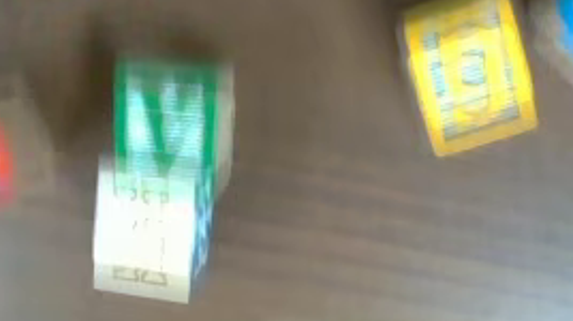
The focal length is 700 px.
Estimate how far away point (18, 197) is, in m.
0.243
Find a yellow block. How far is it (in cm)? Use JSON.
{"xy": [462, 33], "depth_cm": 19.3}
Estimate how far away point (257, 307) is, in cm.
24.7
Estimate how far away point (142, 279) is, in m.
0.213
